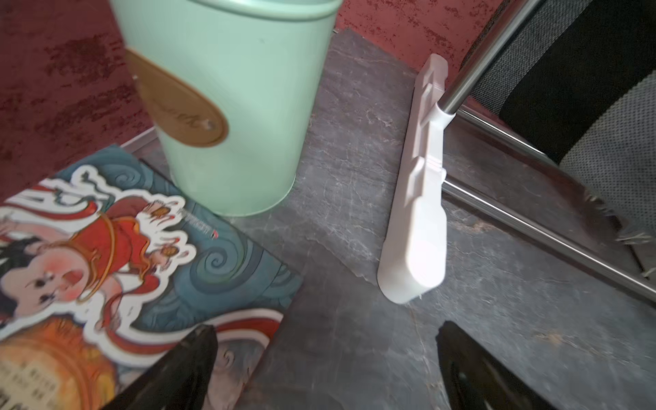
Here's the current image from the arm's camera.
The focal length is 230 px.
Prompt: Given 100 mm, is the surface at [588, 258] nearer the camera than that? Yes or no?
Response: No

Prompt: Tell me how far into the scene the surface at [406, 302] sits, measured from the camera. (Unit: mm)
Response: 189 mm

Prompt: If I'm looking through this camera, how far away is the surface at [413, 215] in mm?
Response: 180 mm

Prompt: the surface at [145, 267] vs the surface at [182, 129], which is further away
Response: The surface at [145, 267]

